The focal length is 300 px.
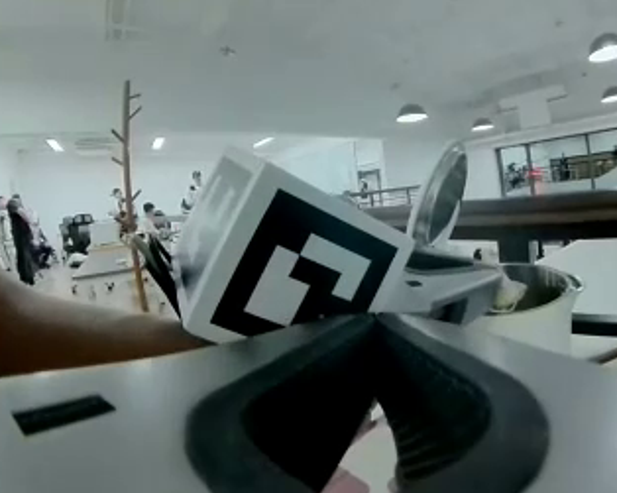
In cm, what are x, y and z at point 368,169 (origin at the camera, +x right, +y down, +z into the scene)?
(116.5, -150.5, 565.4)

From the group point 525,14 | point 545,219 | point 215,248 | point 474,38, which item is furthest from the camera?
point 474,38

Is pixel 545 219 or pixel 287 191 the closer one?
pixel 287 191

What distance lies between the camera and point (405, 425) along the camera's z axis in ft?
0.31

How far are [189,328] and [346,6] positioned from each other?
13.137 feet

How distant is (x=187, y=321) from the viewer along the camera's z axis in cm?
10.6

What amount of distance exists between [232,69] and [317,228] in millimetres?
4734

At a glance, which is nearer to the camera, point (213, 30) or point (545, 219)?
point (545, 219)

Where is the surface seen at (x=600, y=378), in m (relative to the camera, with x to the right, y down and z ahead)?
(0.059, 0.033, 0.045)

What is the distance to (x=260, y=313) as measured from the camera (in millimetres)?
108

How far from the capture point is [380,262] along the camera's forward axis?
11.0cm

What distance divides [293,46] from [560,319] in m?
4.49

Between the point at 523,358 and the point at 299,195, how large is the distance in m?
0.08

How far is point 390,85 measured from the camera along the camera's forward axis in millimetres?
4562

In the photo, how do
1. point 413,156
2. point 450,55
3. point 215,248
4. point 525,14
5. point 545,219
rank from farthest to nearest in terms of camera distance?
point 413,156, point 450,55, point 525,14, point 545,219, point 215,248

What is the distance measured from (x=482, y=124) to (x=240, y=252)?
22.329 feet

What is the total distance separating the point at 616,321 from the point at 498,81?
5739 millimetres

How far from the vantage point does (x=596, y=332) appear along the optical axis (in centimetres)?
36.5

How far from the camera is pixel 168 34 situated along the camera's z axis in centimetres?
320.9

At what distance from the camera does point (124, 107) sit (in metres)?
1.29

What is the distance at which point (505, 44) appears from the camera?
3037mm

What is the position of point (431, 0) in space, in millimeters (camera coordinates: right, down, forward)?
(1363, -2928, 2541)

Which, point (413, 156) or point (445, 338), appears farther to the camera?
point (413, 156)
